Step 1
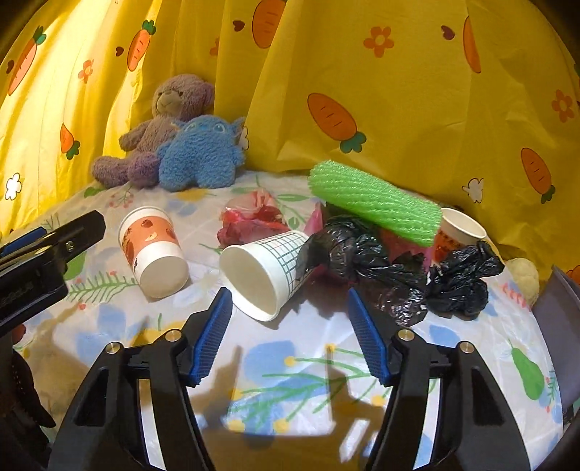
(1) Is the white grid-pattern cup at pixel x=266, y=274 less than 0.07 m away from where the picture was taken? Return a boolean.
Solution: false
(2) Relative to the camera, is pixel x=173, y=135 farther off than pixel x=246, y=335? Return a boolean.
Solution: true
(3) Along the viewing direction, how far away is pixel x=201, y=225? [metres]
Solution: 0.314 m
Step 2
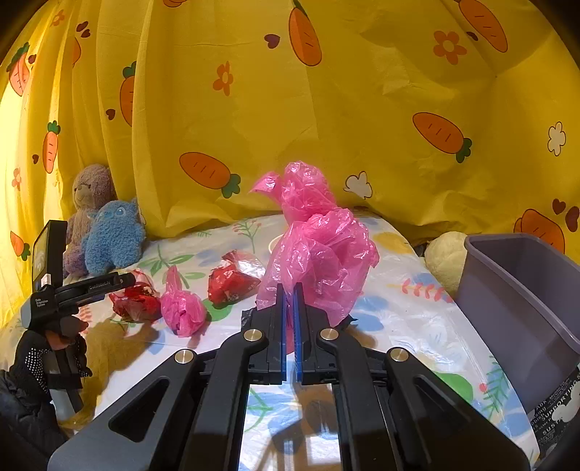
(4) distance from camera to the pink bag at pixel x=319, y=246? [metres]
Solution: 0.122 m
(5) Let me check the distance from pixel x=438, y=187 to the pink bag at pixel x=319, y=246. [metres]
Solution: 0.476 m
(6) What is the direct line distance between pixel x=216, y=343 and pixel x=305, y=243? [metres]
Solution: 0.183 m
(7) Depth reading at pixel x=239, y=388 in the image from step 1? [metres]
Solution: 0.129 m
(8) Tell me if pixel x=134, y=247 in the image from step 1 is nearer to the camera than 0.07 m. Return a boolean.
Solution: false
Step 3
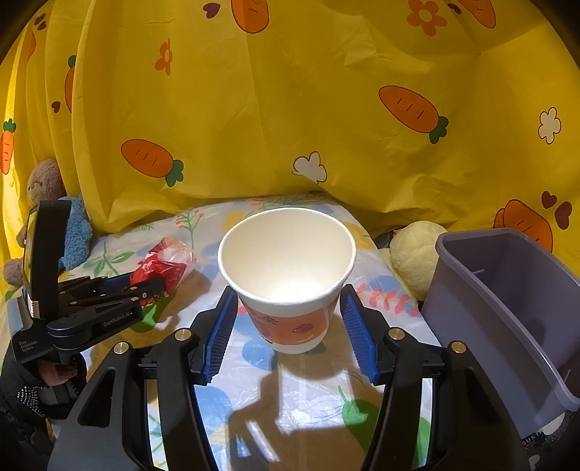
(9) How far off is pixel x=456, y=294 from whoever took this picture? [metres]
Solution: 0.147 m
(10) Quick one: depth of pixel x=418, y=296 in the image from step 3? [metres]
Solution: 0.312 m
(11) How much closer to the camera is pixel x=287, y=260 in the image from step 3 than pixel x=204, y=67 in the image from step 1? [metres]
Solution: 0.324 m
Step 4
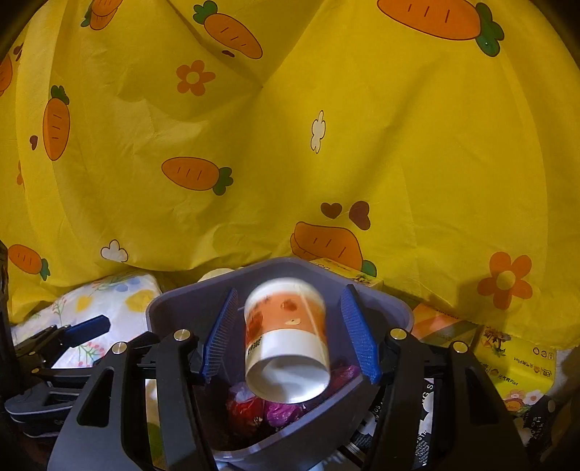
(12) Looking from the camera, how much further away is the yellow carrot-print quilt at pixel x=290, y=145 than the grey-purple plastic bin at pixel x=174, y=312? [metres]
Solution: 0.147 m
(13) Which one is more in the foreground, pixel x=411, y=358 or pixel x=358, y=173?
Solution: pixel x=411, y=358
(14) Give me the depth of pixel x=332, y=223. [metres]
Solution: 0.379 m
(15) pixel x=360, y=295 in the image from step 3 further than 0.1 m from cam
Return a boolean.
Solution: true
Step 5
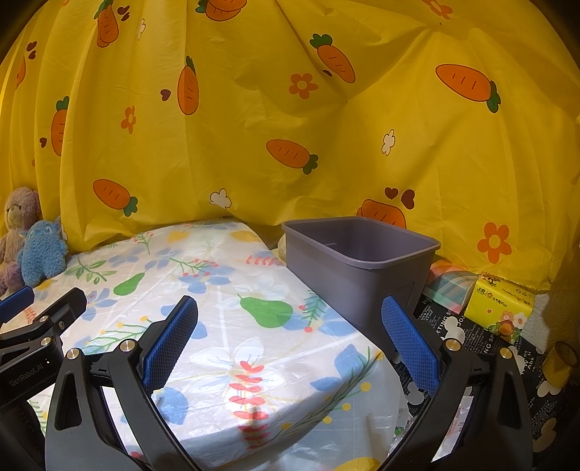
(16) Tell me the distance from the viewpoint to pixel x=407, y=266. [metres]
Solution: 0.285 m
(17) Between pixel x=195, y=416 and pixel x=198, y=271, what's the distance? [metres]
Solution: 0.290 m
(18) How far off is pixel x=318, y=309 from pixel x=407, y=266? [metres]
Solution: 0.142 m
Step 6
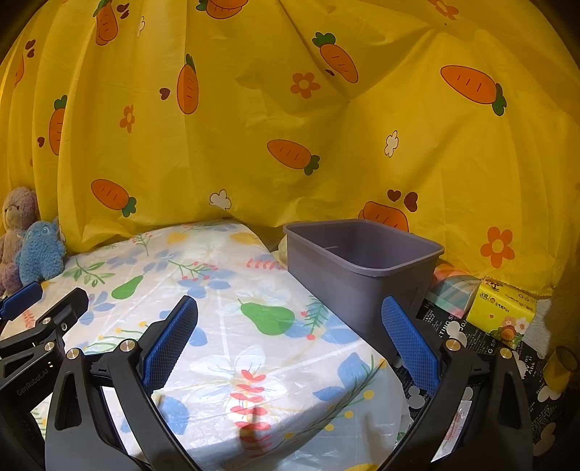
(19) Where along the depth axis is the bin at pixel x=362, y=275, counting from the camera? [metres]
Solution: 0.245 m
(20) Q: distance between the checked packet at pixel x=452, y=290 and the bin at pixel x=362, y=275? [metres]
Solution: 0.270 m
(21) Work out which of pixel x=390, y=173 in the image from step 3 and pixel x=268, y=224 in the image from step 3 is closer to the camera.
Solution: pixel x=268, y=224 in the image from step 3
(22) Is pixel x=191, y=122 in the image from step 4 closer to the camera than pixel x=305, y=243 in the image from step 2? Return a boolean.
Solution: false
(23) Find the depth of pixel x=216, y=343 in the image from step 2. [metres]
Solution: 0.228 m
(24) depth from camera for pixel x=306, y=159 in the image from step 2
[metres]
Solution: 0.392 m
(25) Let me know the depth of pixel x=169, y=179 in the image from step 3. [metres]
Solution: 0.436 m
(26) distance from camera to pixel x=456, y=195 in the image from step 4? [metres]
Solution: 0.207 m
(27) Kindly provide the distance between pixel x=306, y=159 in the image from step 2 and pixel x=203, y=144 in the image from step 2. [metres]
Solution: 0.254 m
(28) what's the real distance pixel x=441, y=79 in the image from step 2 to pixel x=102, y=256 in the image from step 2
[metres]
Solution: 0.874 m
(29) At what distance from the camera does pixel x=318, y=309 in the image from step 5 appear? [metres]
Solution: 0.300 m
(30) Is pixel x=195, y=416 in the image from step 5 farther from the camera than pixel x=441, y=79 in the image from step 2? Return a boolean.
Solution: false
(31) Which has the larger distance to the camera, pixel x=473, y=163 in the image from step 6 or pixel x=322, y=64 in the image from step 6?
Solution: pixel x=322, y=64 in the image from step 6
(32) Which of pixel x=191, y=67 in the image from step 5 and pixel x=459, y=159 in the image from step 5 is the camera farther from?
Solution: pixel x=191, y=67 in the image from step 5
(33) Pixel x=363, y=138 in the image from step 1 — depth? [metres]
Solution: 0.449 m
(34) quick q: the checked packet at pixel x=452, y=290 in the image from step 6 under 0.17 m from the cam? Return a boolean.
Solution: false
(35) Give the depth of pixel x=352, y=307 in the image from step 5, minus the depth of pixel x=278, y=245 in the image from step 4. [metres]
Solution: -0.273 m
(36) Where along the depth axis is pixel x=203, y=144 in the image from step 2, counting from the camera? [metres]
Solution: 0.465 m
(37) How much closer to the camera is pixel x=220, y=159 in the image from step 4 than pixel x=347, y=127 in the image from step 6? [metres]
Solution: 0.141 m
